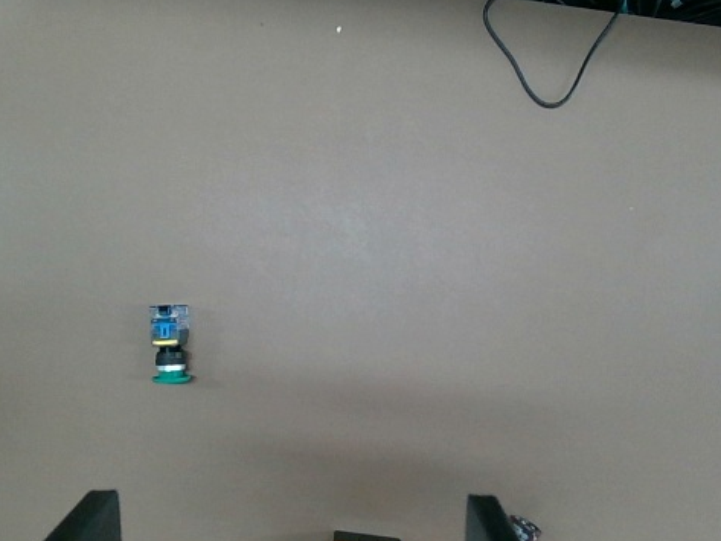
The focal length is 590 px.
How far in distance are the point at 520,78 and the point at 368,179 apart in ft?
0.616

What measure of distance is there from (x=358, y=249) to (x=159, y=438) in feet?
0.944

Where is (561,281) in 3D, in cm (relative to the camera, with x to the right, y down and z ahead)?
(20.6, 1.1, 61.4)

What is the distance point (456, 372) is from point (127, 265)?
14.19 inches

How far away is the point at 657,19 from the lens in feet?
2.050

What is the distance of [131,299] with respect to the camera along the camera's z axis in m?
0.607

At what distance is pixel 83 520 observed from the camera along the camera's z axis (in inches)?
4.98

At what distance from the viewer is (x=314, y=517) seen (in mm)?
603

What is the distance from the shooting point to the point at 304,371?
0.607 m

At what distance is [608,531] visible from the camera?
607 mm

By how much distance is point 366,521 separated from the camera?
603mm

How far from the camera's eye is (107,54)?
2.019 feet

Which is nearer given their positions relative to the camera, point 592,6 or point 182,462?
point 182,462

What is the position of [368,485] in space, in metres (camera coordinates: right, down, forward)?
(0.008, 0.224, 0.604)

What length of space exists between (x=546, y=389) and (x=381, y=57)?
15.08 inches

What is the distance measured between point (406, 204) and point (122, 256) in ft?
0.986

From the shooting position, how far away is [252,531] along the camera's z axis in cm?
60.1

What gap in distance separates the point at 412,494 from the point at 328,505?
0.288 feet

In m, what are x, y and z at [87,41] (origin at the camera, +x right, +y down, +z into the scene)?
(-0.287, -0.241, 0.616)
